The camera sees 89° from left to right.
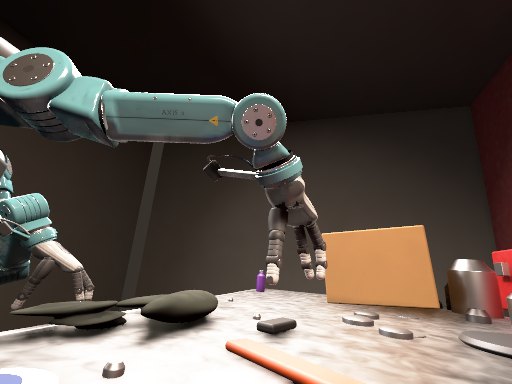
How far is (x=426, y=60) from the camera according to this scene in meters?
2.48

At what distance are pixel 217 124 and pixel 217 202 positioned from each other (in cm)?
334.7

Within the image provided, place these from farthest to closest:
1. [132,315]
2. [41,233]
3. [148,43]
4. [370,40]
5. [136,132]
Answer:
[148,43] > [370,40] > [132,315] > [41,233] > [136,132]

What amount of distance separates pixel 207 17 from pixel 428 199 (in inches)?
113.46

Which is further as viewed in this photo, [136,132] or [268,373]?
[268,373]

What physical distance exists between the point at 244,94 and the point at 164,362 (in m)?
3.14

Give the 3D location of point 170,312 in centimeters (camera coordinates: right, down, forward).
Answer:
(-16.9, 23.8, 51.5)

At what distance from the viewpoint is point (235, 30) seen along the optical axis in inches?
91.39

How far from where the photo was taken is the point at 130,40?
2513 mm

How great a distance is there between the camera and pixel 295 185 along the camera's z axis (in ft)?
1.11

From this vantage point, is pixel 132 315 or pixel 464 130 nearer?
pixel 132 315

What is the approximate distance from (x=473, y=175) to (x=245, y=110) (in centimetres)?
347.5

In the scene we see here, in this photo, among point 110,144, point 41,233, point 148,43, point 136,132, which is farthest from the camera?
point 148,43

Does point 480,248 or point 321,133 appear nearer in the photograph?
point 480,248

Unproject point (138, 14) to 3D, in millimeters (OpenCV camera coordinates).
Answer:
(-1009, -1524, 2241)

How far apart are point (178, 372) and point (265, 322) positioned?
0.26m

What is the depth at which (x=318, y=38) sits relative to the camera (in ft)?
7.67

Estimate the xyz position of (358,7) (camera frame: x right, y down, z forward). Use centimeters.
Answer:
(80.1, -144.3, 204.1)

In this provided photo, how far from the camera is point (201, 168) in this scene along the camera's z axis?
151.87 inches

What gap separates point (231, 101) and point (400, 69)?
2953 millimetres

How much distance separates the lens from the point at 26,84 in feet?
0.99

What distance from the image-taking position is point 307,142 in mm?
3503

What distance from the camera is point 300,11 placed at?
2.11 metres
